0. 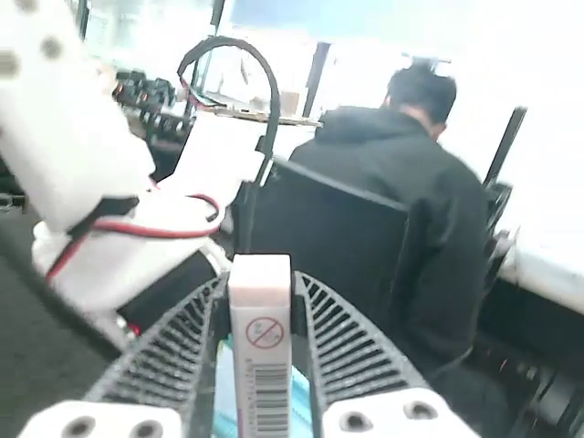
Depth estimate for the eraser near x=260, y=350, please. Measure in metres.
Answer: roughly 0.13 m
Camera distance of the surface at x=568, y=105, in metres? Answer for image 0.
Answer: roughly 1.69 m
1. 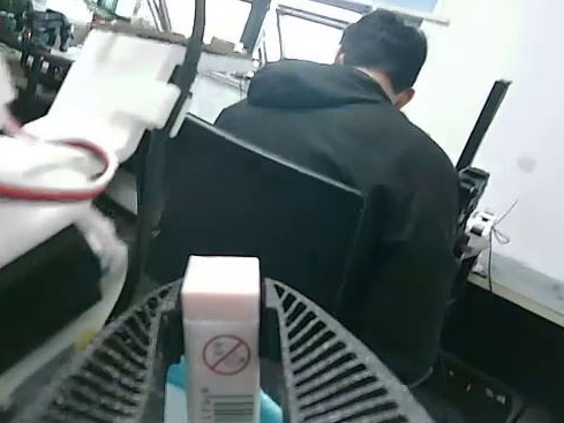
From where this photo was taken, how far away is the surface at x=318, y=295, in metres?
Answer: roughly 0.65 m
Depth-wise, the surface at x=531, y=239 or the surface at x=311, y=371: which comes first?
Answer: the surface at x=311, y=371
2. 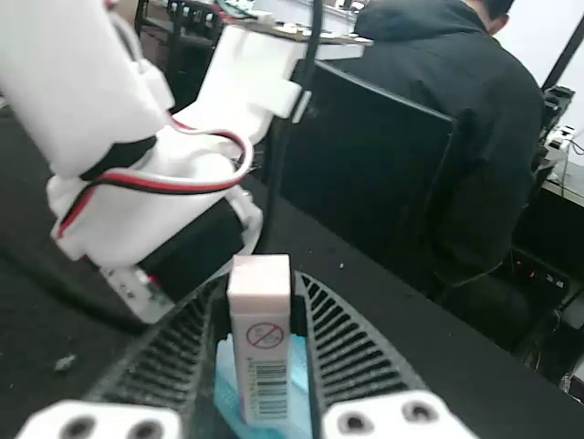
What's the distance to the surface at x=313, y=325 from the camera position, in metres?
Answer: roughly 0.10 m
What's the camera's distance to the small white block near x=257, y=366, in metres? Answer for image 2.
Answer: roughly 0.13 m
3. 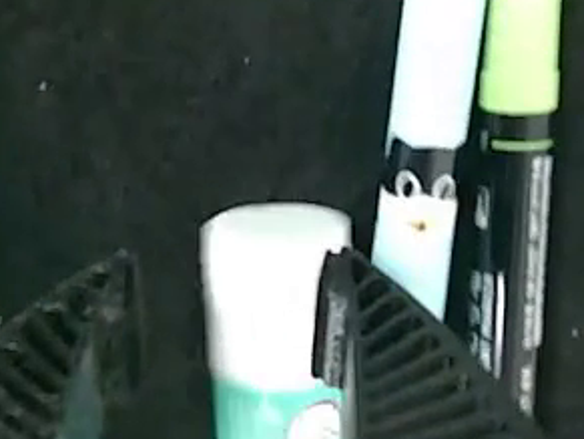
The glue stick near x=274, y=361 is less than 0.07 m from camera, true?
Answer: no
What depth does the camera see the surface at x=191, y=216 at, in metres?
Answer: roughly 0.14 m
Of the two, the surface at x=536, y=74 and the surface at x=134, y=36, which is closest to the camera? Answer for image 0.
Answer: the surface at x=536, y=74
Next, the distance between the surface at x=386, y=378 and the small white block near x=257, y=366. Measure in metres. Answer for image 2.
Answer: roughly 0.06 m
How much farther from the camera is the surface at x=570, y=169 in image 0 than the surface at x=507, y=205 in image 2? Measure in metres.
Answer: 1.02 m
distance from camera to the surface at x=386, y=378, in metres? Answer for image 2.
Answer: roughly 0.09 m
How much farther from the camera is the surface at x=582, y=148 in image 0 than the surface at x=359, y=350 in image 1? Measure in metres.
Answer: 1.55 m
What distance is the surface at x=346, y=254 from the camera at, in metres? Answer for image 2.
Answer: roughly 0.48 m
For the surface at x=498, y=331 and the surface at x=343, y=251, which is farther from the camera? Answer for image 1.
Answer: the surface at x=498, y=331
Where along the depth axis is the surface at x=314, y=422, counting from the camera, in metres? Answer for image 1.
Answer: roughly 0.08 m
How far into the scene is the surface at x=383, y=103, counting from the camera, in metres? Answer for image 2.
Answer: roughly 0.59 m
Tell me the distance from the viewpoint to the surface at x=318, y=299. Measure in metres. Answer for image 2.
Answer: roughly 0.11 m
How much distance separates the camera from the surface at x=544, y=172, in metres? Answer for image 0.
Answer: roughly 1.73 m
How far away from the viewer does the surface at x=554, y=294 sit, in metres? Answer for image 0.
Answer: roughly 1.08 m
